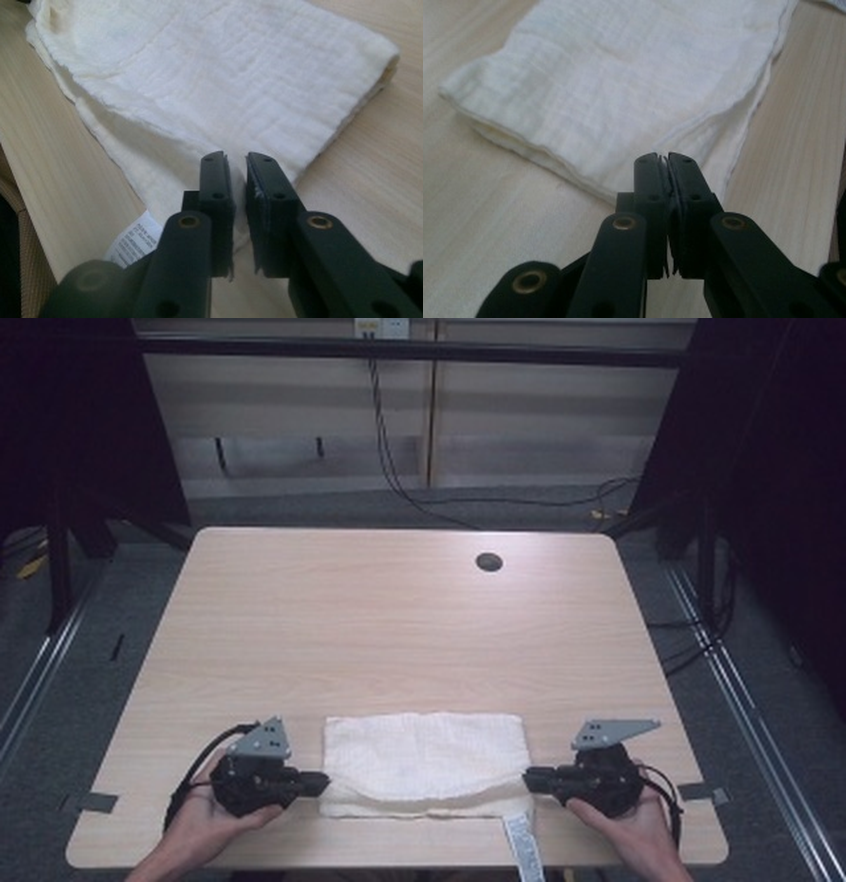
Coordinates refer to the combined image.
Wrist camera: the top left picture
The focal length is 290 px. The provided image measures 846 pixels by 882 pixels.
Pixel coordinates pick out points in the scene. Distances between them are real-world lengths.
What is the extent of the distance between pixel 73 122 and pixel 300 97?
0.467 feet

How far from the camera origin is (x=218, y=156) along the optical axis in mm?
100

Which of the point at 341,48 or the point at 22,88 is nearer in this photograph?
the point at 341,48

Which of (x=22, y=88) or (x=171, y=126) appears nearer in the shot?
(x=171, y=126)

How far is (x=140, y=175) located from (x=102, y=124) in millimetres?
47

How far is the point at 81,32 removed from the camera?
0.226m

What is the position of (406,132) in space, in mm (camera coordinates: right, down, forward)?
(88, -12, 129)

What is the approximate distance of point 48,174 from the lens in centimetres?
17.2

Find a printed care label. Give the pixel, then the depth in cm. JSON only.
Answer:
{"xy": [132, 241], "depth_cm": 13.7}

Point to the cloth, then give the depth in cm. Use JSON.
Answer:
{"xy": [229, 73], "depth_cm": 16.6}

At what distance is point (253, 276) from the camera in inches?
4.61

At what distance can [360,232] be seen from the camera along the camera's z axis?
0.115 m

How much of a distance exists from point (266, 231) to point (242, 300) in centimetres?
5.5

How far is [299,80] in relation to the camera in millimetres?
147

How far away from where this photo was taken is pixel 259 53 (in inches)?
6.58

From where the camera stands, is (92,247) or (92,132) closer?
(92,247)

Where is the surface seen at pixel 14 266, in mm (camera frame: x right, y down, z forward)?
(-156, 85, 225)

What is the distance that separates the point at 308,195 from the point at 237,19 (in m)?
0.122

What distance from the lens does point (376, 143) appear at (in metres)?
0.130
